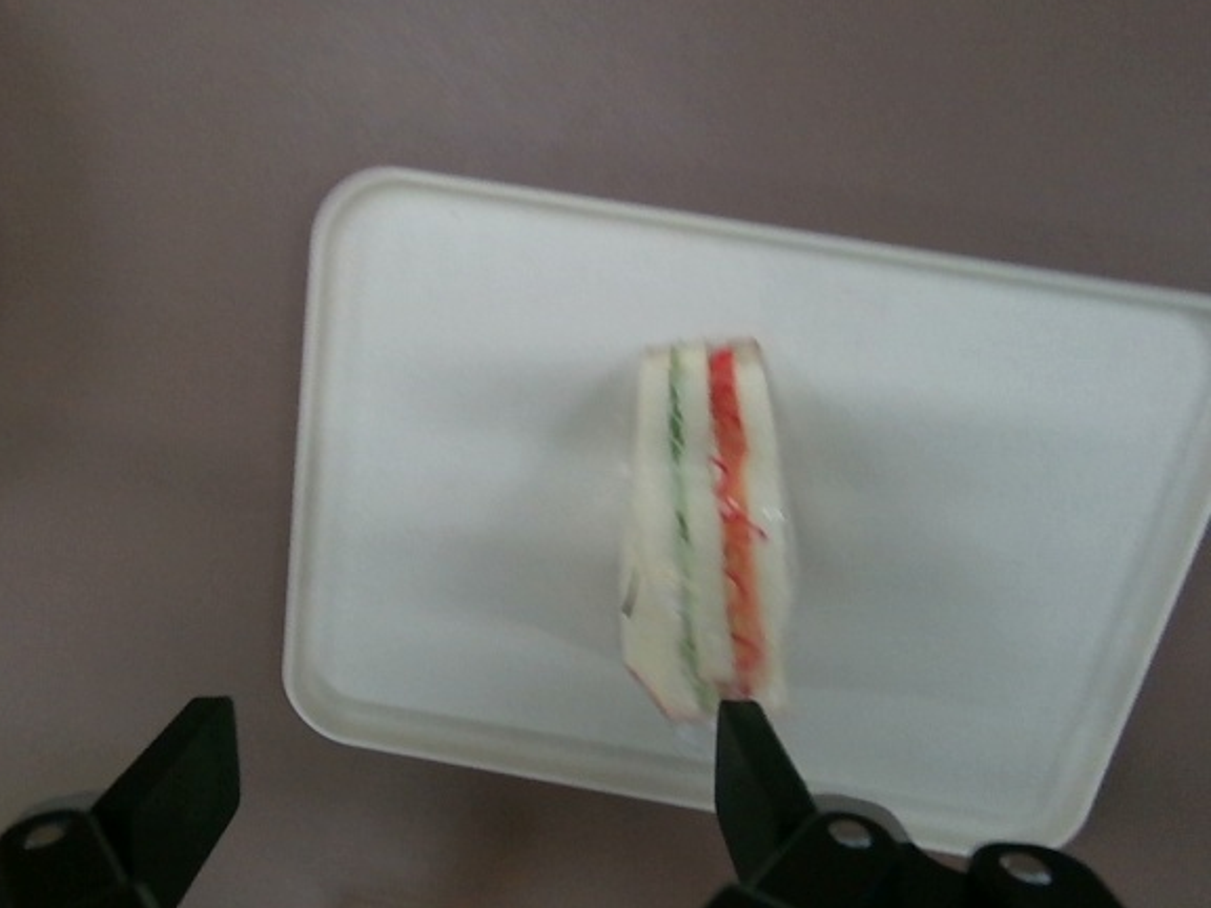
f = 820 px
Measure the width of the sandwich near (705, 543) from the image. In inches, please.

About 2.3 in

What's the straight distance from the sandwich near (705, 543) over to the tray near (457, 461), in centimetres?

About 12.3 cm

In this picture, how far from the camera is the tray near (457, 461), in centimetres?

About 35.9 cm

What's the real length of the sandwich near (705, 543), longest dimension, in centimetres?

About 14.5 cm

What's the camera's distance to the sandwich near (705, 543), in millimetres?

About 285 mm

